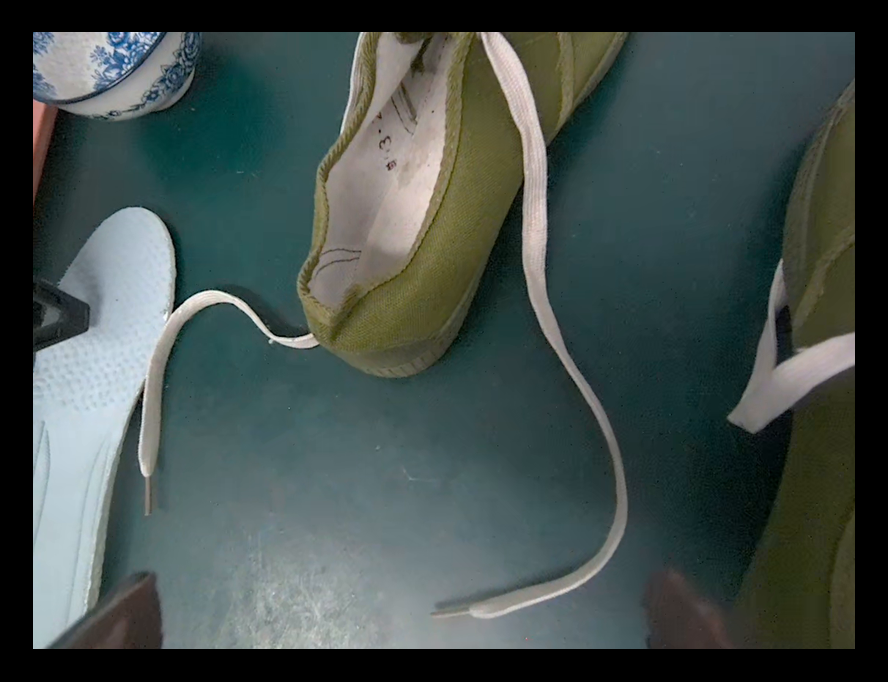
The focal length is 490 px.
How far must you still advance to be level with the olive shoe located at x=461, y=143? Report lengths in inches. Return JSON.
{"result_in": 5.8}
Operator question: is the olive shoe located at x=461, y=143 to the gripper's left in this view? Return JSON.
{"result": false}
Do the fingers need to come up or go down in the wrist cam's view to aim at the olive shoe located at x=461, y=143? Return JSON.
{"result": "up"}
